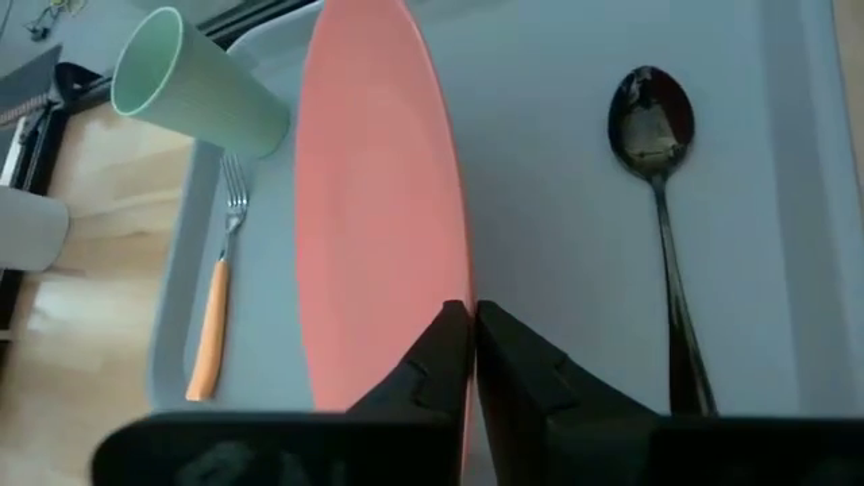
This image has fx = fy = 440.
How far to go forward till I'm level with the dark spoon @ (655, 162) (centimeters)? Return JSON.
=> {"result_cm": 11.7}
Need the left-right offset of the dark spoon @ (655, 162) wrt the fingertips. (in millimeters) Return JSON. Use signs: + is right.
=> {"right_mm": 99}
